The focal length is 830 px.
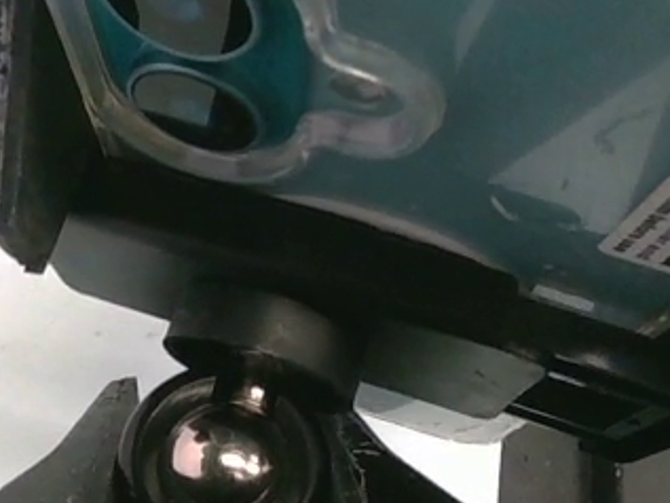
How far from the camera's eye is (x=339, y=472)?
98 mm

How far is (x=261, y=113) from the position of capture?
0.286 feet

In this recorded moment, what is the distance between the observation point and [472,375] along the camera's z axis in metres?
0.118

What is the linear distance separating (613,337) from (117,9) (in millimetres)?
73

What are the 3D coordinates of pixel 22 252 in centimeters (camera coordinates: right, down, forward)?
(-3.8, 0.0, 9.7)

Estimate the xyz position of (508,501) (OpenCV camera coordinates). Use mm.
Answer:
(60, 88, 295)

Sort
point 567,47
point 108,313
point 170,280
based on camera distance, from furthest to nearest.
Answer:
1. point 108,313
2. point 170,280
3. point 567,47

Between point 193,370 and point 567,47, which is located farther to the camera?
point 193,370

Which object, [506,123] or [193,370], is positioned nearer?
[506,123]

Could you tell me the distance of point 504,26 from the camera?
0.072 metres

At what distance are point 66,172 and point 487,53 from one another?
0.174ft

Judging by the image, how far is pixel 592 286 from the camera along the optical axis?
0.339ft

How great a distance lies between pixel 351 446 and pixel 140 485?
0.029 meters

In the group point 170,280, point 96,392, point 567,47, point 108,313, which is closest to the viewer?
point 567,47

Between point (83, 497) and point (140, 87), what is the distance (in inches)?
1.80

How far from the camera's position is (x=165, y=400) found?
0.355 ft

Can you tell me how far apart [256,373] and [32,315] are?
0.224 meters

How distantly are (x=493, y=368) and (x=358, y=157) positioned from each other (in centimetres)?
4.0

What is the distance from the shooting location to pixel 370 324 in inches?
4.51

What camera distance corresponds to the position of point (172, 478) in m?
0.099

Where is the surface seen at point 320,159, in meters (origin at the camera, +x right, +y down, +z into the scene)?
(-0.002, -0.010, 0.093)

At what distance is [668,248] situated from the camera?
0.090m
